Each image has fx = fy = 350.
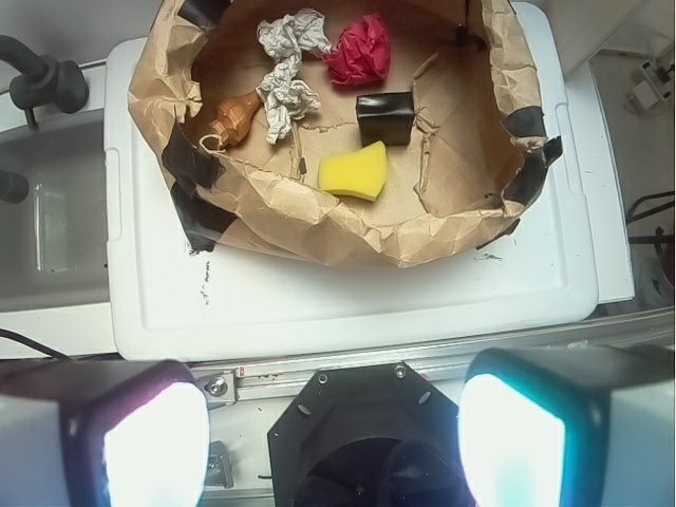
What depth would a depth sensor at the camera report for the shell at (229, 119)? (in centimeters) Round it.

28 cm

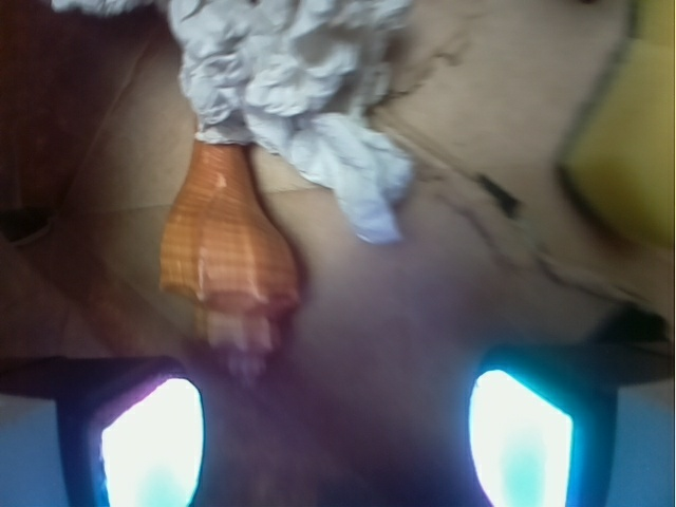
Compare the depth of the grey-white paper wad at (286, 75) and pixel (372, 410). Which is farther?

pixel (372, 410)

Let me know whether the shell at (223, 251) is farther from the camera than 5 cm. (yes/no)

yes

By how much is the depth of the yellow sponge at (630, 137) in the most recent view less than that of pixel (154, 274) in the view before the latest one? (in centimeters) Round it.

23 cm

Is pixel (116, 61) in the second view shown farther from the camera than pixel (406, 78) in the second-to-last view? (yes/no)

no

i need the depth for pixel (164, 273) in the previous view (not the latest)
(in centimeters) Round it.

29 cm

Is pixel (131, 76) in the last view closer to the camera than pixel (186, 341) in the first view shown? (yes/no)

yes

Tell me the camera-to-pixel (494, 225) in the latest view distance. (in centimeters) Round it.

9 cm

